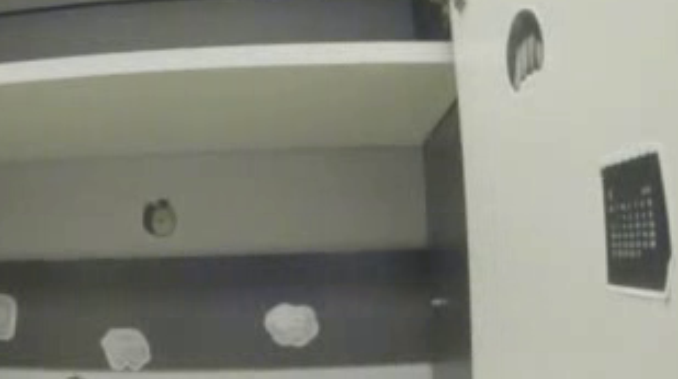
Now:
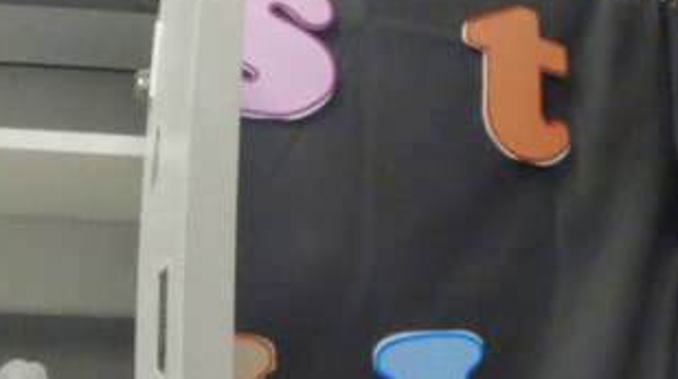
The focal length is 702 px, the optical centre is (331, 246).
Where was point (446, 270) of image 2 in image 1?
out of view
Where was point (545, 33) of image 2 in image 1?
out of view
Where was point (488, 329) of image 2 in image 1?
out of view
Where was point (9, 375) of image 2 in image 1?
[276, 322]
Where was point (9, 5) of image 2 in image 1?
out of view
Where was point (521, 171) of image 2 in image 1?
out of view
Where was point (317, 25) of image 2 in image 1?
out of view
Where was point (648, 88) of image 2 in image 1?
out of view
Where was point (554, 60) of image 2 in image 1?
out of view
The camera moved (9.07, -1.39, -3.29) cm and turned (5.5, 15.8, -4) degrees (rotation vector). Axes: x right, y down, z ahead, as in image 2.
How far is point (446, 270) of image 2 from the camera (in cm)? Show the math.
Same point in image 1: out of view, so can't triangulate
Depth by eye ≈ 89.3 cm
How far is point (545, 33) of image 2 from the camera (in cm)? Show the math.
Same point in image 1: out of view, so can't triangulate
Depth by eye ≈ 100.4 cm
